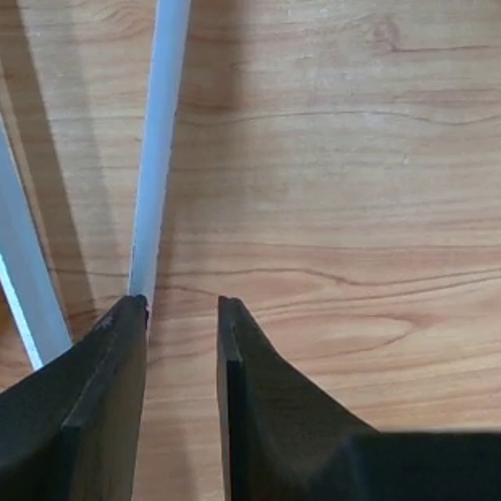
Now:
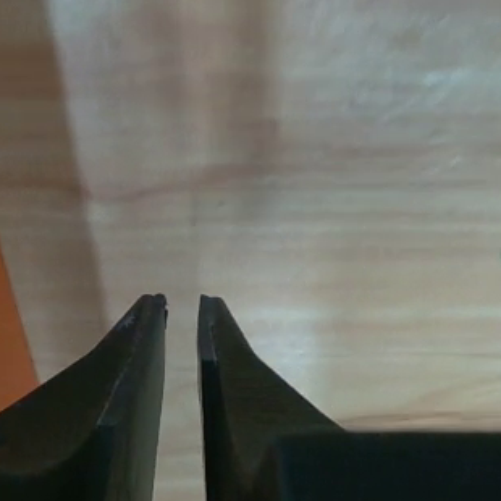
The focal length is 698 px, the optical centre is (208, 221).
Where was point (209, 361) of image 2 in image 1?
on the gripper
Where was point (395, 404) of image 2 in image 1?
out of view
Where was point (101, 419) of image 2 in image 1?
on the gripper
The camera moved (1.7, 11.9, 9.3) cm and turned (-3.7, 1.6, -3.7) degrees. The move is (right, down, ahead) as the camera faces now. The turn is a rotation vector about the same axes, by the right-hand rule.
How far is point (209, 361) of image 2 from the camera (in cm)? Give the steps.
In image 1: it moves with the camera, so can't triangulate
Depth by eye ≈ 10.6 cm
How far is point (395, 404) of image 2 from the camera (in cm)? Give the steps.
In image 1: out of view, so can't triangulate
Depth by eye ≈ 20.6 cm
